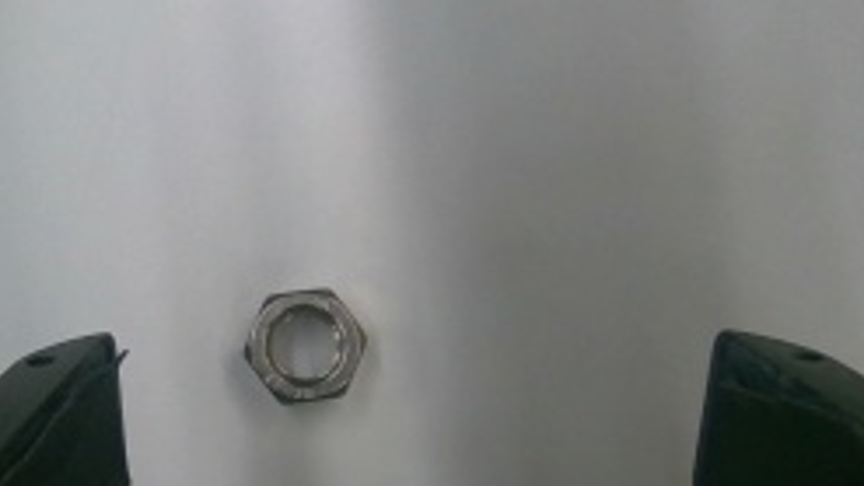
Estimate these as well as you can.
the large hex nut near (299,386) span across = 0.022 metres
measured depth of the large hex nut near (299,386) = 0.147 metres
